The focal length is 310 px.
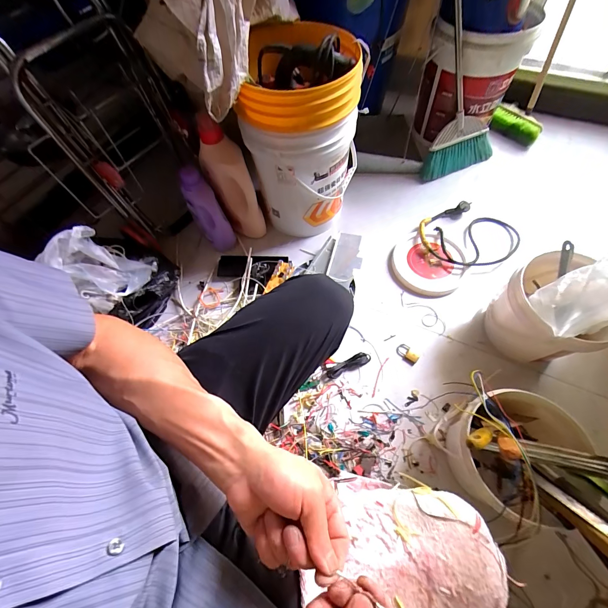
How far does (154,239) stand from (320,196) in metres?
0.531

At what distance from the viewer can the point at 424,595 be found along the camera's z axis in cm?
30.0

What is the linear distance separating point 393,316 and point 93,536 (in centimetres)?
78.6

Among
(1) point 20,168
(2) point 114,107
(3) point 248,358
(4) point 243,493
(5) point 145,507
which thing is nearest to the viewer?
(5) point 145,507

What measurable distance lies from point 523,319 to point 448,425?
296mm

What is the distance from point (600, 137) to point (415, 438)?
1.451 m

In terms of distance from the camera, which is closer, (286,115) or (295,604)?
(295,604)

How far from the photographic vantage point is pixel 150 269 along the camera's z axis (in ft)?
2.760

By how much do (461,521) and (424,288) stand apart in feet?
2.186

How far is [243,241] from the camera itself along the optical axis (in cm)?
105.3

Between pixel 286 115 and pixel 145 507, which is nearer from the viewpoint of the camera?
pixel 145 507

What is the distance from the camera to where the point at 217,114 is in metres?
0.591

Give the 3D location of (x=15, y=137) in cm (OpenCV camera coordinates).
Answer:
(-77.4, -44.6, 81.8)

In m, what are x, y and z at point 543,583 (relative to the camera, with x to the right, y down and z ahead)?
(0.465, 0.540, 0.591)

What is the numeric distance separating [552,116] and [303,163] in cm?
116.2

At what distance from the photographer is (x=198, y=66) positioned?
554 millimetres

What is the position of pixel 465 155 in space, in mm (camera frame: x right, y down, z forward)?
(580, -535, 1096)

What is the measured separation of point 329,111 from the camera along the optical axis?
2.164 feet

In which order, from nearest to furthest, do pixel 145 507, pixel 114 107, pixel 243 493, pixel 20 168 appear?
pixel 145 507
pixel 243 493
pixel 20 168
pixel 114 107

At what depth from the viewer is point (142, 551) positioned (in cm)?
23.0

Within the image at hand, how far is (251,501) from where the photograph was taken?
0.277 metres

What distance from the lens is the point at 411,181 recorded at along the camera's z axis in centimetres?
113.4
